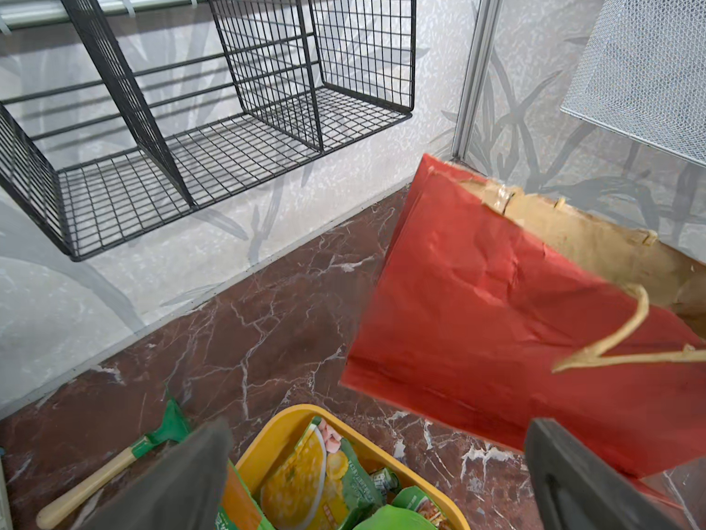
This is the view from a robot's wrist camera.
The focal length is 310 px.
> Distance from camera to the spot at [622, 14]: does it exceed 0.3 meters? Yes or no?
Yes
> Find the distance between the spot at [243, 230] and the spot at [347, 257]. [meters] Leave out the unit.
0.190
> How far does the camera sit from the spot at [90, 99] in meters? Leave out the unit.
0.329
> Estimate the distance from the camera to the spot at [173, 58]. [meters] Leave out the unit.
0.376
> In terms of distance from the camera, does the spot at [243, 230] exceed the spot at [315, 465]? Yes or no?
Yes
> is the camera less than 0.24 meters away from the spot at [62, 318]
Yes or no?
No
